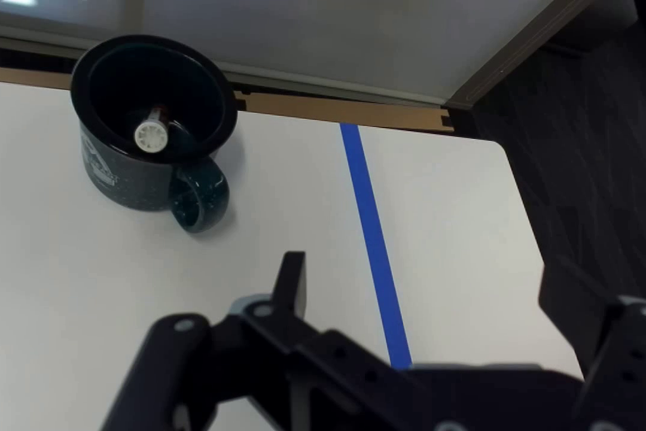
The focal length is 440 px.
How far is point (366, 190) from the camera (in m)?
0.468
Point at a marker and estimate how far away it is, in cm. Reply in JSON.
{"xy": [151, 135], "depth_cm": 26.9}
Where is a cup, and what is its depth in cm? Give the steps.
Pixel: (131, 178)
Endpoints: (142, 210), (159, 37)
Size in pixels = sqrt((159 - 142)**2 + (210 - 37)**2) = 174 px
Physical size ~ 13.0 cm
Depth = focal length * physical size / size in pixels = 440 * 13.0 / 174 = 32.9 cm
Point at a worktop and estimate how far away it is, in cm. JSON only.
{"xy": [289, 197], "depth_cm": 42.0}
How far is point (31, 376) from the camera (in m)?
0.281
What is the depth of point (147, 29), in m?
1.184
